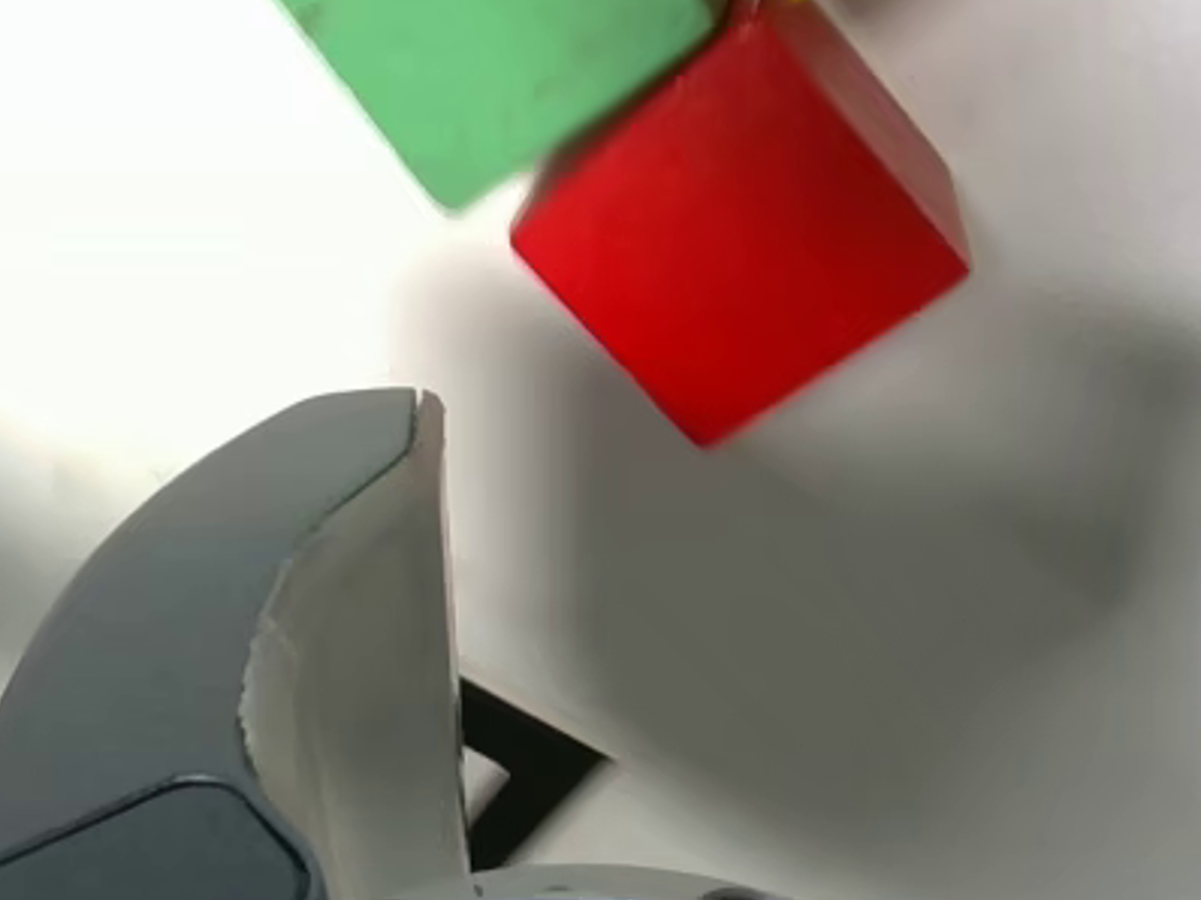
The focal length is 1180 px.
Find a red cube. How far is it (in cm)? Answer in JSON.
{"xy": [761, 221], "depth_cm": 13.8}
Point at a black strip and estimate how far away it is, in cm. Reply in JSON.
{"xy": [547, 765], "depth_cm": 25.7}
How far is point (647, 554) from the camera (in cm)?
21.9
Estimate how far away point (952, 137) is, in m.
0.165
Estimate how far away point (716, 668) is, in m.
0.229
